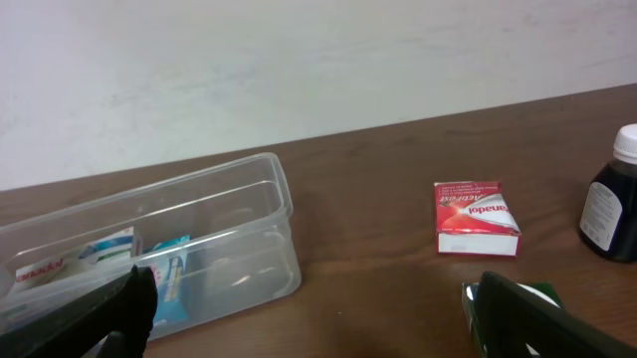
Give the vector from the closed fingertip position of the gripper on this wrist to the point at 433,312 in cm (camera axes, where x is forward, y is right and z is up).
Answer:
(17.2, 9.8, -7.7)

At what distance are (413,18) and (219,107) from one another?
0.37 metres

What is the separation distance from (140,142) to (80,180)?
17.6 cm

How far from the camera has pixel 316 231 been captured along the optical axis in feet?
1.27

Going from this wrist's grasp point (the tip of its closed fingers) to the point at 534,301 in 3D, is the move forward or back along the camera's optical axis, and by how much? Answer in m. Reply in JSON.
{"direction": "back", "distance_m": 0.021}

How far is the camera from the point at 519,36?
53.0 centimetres

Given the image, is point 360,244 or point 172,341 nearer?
point 172,341

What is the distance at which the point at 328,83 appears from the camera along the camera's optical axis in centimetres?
57.4

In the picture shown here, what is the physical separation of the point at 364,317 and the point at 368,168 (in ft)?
0.83

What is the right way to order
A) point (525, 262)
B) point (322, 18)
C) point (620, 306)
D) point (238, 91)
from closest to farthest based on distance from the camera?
point (620, 306), point (525, 262), point (322, 18), point (238, 91)

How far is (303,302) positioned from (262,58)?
0.42 m

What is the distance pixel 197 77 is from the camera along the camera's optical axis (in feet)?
1.87

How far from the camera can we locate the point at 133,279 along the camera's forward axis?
0.277ft

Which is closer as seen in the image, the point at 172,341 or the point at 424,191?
the point at 172,341

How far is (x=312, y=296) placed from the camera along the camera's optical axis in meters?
0.31

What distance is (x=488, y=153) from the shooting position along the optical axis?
0.46 m

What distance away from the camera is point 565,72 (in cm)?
55.7

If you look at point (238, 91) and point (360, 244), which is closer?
point (360, 244)

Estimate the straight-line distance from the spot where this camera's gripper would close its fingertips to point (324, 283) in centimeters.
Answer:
23.2

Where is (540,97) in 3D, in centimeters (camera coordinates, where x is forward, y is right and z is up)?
(58.0, 40.8, 14.4)

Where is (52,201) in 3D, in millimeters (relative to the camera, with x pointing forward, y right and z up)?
(619, -510, -46)

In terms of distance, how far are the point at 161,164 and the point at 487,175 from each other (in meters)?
0.59

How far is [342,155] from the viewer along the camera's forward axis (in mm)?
539

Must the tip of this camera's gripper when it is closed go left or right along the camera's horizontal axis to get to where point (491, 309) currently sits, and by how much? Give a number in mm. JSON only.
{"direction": "right", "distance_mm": 48}

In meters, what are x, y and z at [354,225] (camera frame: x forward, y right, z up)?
(0.382, 0.046, -0.056)

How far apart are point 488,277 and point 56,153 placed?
31.87 inches

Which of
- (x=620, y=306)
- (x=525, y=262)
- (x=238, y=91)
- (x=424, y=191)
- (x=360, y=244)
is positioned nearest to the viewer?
(x=620, y=306)
